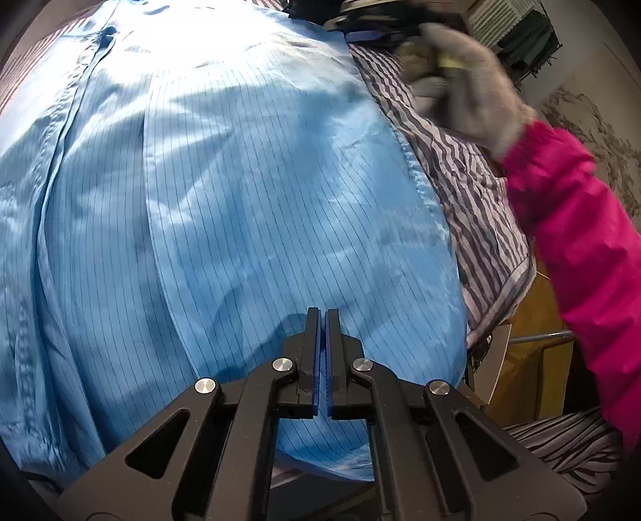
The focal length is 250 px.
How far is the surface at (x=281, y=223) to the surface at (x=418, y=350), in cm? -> 12 cm
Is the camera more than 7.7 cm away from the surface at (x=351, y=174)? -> yes
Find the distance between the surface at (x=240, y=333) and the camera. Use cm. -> 11 cm
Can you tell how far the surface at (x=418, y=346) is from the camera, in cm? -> 14 cm
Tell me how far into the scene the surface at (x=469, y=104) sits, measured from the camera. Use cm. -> 15 cm
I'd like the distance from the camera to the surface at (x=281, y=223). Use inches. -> 6 in
